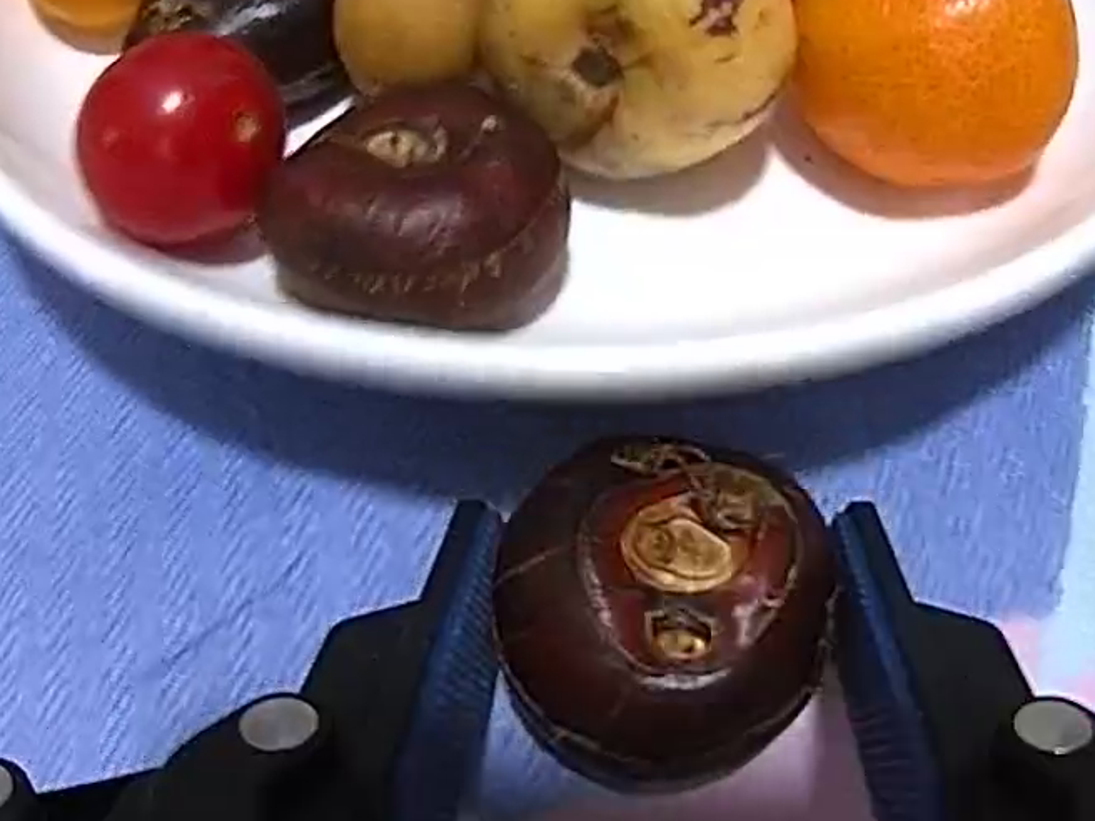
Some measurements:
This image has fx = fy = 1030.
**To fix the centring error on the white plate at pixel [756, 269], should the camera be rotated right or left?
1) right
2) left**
1

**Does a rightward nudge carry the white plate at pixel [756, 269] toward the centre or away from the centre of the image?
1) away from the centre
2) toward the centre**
1

